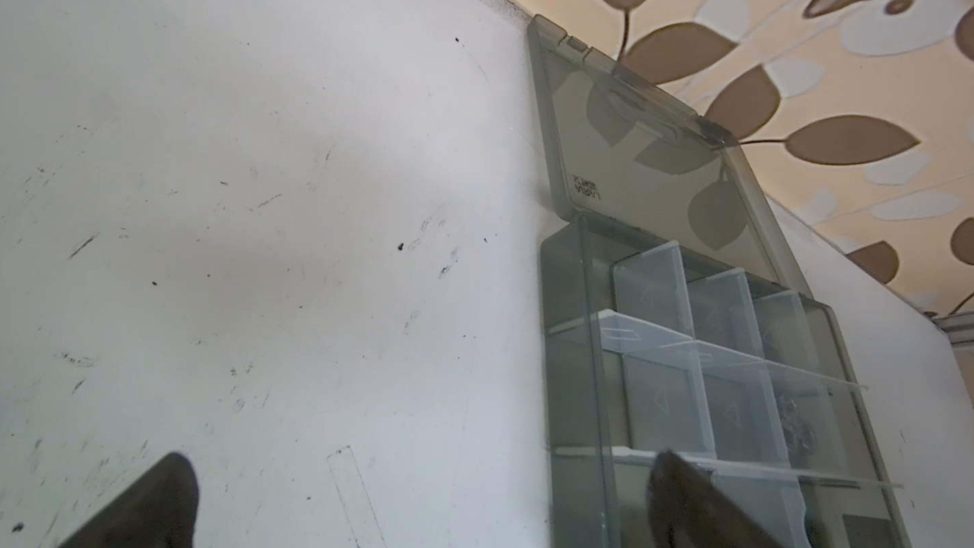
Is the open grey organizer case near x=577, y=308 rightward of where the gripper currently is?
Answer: Yes.
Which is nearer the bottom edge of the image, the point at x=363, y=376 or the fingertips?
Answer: The fingertips.
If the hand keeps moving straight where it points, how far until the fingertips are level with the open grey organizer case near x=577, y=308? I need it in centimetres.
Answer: 15.6 centimetres.
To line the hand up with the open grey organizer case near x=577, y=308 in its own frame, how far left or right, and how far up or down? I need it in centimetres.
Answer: Right: 9.1 centimetres, then down: 7.7 centimetres.
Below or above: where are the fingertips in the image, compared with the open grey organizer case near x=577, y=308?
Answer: Below.
